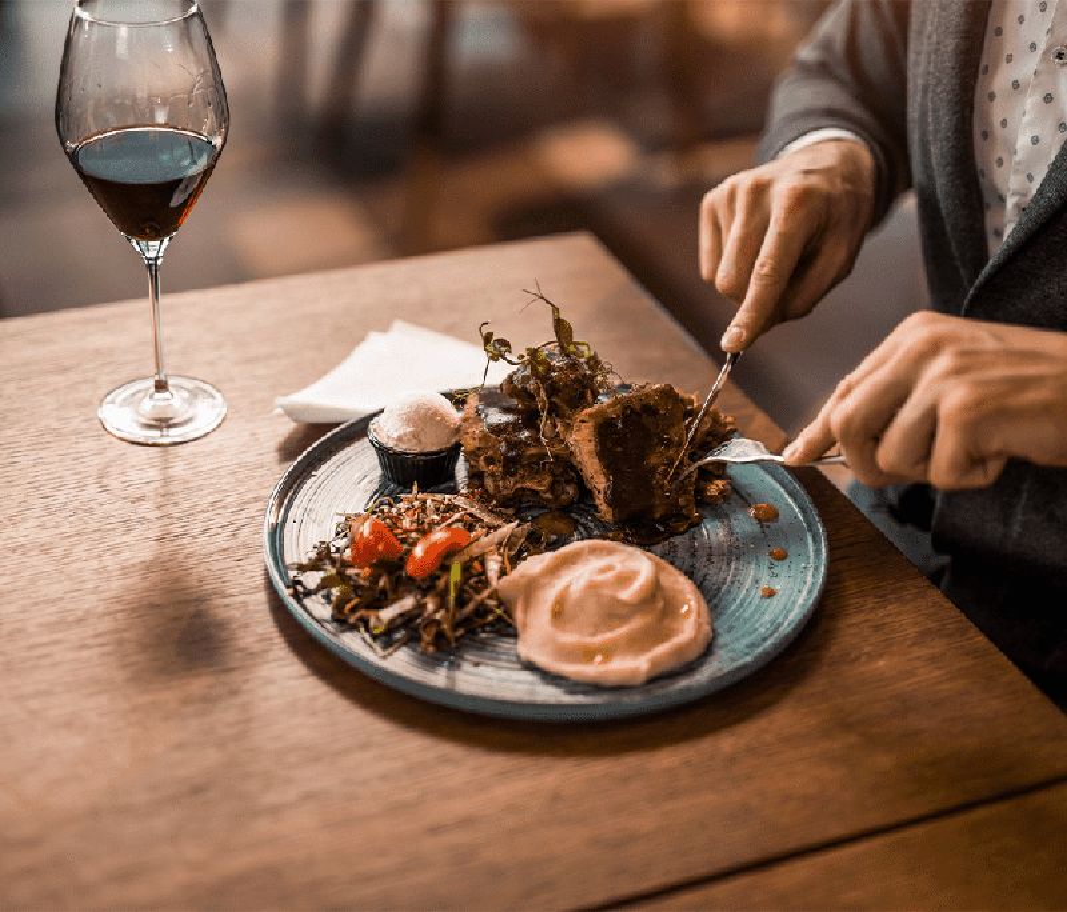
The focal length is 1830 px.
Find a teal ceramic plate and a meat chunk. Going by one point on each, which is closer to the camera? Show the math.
Teal ceramic plate: at (496, 659), depth ≈ 88.4 cm
Meat chunk: at (634, 455), depth ≈ 98.5 cm
Comparison: 88.4 < 98.5
Answer: teal ceramic plate
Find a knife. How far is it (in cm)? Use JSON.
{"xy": [706, 406], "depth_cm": 102.2}
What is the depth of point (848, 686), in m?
0.90
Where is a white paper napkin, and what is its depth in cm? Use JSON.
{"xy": [390, 374], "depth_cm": 110.6}
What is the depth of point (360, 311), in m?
1.20
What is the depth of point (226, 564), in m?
0.95
